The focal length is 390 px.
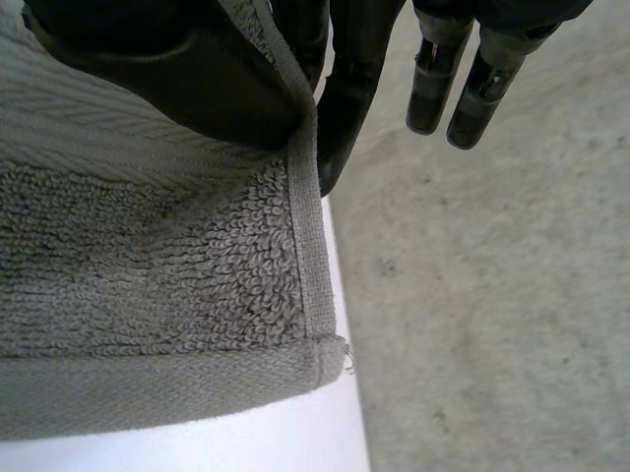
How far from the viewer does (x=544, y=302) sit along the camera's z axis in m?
0.471

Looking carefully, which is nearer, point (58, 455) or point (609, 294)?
point (58, 455)

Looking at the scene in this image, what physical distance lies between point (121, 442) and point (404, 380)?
0.402 meters

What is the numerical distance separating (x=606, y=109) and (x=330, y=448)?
1.724 ft

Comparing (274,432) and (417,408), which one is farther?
(417,408)

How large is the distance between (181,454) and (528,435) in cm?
41.5

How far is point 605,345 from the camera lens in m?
0.439

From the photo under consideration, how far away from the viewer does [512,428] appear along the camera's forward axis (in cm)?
46.7

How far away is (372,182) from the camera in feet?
1.935

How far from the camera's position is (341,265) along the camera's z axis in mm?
591

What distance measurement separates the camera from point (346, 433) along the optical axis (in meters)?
0.485

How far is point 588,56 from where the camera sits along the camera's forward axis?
489 millimetres

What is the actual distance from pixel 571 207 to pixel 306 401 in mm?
392

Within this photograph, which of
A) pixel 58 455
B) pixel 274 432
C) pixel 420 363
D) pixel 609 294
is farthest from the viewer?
pixel 420 363

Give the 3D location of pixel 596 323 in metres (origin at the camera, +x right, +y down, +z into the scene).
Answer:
(0.330, 0.105, 0.446)

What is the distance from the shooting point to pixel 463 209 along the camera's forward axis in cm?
52.8

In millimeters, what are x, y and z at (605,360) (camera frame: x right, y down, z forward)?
(335, 145, 437)

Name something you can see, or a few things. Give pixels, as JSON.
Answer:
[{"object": "towel", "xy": [149, 266]}]
